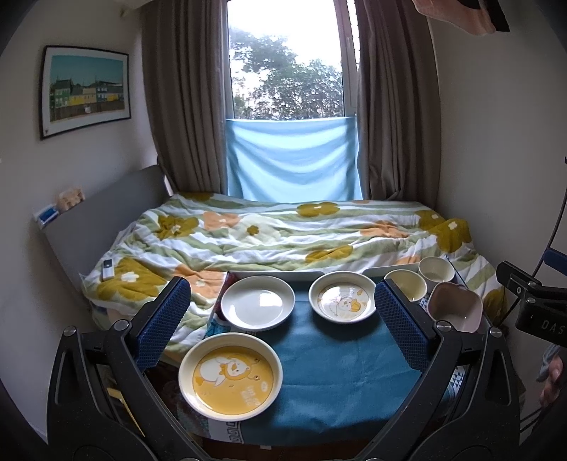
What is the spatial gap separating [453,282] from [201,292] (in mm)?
898

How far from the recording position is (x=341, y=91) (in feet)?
4.67

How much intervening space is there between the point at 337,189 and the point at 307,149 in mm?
404

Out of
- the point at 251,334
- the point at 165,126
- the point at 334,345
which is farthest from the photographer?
the point at 165,126

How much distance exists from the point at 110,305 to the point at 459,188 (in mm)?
1971

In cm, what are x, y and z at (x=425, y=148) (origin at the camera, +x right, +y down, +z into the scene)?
(102.4, -49.1, 128.2)

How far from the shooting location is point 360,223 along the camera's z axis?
1171 mm

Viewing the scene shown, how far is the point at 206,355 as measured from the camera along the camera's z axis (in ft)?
1.23

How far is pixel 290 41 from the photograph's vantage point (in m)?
1.26

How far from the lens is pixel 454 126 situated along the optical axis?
103.5 centimetres

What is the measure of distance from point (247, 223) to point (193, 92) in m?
1.00

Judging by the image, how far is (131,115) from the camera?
3.731 ft

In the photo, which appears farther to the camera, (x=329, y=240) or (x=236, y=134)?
(x=236, y=134)

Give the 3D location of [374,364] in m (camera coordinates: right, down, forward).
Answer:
(0.183, 0.295, 0.335)

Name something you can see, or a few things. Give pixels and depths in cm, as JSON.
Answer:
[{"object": "flowered quilt", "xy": [284, 234], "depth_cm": 116.6}, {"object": "yellow cartoon plate", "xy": [230, 377], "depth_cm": 33.4}, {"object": "duck-print dish", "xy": [342, 302], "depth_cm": 50.0}, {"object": "remote", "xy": [108, 268], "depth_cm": 70.3}, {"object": "plain white plate", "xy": [258, 302], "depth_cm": 52.7}, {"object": "blue-clothed table", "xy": [330, 358], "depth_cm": 36.6}]

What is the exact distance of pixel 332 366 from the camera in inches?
13.74

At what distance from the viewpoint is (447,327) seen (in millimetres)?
59

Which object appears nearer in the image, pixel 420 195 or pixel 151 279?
pixel 151 279
